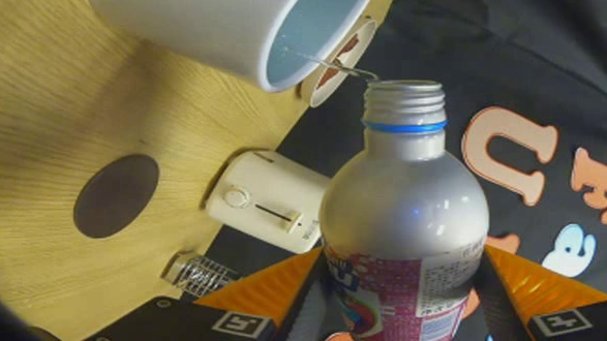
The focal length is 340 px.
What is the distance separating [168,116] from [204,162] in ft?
0.48

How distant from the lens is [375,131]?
0.11 metres

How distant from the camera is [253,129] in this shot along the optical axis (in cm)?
47.8

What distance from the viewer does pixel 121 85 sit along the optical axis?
178 mm

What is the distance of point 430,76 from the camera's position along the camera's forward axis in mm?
771

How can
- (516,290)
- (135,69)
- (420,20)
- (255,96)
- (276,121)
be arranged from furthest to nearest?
1. (420,20)
2. (276,121)
3. (255,96)
4. (135,69)
5. (516,290)

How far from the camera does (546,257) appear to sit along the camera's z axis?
0.72 metres

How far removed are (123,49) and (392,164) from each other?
158mm

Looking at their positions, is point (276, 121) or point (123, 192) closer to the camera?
point (123, 192)

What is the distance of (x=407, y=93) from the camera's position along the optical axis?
0.315ft

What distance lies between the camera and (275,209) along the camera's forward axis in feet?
1.50

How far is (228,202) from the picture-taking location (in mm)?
458

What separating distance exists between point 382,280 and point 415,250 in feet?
0.06

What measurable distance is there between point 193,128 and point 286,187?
183mm

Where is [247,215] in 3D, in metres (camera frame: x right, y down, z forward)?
(-0.080, 0.072, 0.468)

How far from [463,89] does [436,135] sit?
77.7cm

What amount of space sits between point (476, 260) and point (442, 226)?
0.03 m

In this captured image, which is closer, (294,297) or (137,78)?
(294,297)

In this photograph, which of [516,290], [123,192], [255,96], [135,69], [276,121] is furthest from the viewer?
[276,121]

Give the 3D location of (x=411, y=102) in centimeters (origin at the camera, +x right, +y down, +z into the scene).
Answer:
(3.2, -2.3, 9.6)

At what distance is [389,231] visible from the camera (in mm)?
101

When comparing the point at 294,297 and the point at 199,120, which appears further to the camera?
the point at 199,120

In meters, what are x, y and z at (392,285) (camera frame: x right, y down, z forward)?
(0.028, 0.046, 0.108)
